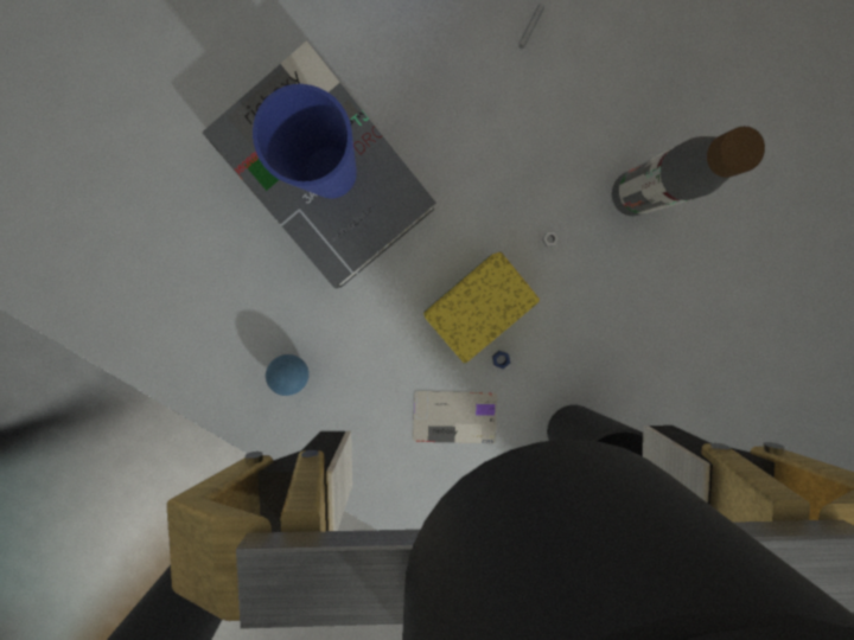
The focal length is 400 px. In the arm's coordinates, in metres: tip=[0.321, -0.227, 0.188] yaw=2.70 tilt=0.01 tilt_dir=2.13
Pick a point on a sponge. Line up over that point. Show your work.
Sponge: at (480, 306)
Going straight down, the gripper lands at: (442, 339)
Gap right in the image ≈ 0.033 m
Gap up in the image ≈ 0.036 m
Image right, in the arm's axes = (cos(yaw), sin(yaw)) = (cos(2.70), sin(2.70)) = (-0.904, 0.427)
Image up, in the arm's axes = (-sin(yaw), cos(yaw)) = (-0.427, -0.904)
Move = gap right · image right + gap up · image up = 0.033 · (-0.904, 0.427) + 0.036 · (-0.427, -0.904) = (-0.045, -0.018) m
Target = tip + move = (0.321, -0.227) + (-0.045, -0.018) = (0.276, -0.245) m
Length of the move = √((-0.045)² + (-0.018)²) = 0.048 m
Already lined up (within 0.02 m)? 0.048 ≥ 0.02, so no
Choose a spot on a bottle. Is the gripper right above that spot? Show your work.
Bottle: at (688, 171)
Going straight down, the gripper lands at: (442, 339)
Gap right in the image ≈ 0.173 m
Gap up in the image ≈ 0.138 m
Image right, in the arm's axes = (cos(yaw), sin(yaw)) = (cos(2.70), sin(2.70)) = (-0.904, 0.427)
Image up, in the arm's axes = (-sin(yaw), cos(yaw)) = (-0.427, -0.904)
Move = gap right · image right + gap up · image up = 0.173 · (-0.904, 0.427) + 0.138 · (-0.427, -0.904) = (-0.215, -0.051) m
Target = tip + move = (0.321, -0.227) + (-0.215, -0.051) = (0.106, -0.278) m
Length of the move = √((-0.215)² + (-0.051)²) = 0.221 m
Lined up (within 0.02 m)? 0.221 ≥ 0.02, so no
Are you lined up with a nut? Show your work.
Nut: at (503, 364)
Going straight down, the gripper lands at: (442, 339)
Gap right in the image ≈ 0.061 m
Gap up in the image ≈ -0.025 m
Image right, in the arm's axes = (cos(yaw), sin(yaw)) = (cos(2.70), sin(2.70)) = (-0.904, 0.427)
Image up, in the arm's axes = (-sin(yaw), cos(yaw)) = (-0.427, -0.904)
Move = gap right · image right + gap up · image up = 0.061 · (-0.904, 0.427) + (-0.025) · (-0.427, -0.904) = (-0.044, 0.049) m
Target = tip + move = (0.321, -0.227) + (-0.044, 0.049) = (0.277, -0.178) m
Length of the move = √((-0.044)² + 0.049²) = 0.066 m
Lined up (within 0.02 m)? 0.066 ≥ 0.02, so no
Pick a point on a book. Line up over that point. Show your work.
Book: at (318, 218)
Going straight down, the gripper lands at: (442, 339)
Gap right in the image ≈ -0.114 m
Gap up in the image ≈ 0.114 m
Image right, in the arm's axes = (cos(yaw), sin(yaw)) = (cos(2.70), sin(2.70)) = (-0.904, 0.427)
Image up, in the arm's axes = (-sin(yaw), cos(yaw)) = (-0.427, -0.904)
Move = gap right · image right + gap up · image up = -0.114 · (-0.904, 0.427) + 0.114 · (-0.427, -0.904) = (0.054, -0.152) m
Target = tip + move = (0.321, -0.227) + (0.054, -0.152) = (0.375, -0.379) m
Length of the move = √(0.054² + (-0.152)²) = 0.161 m
Already lined up (within 0.02 m)? 0.161 ≥ 0.02, so no
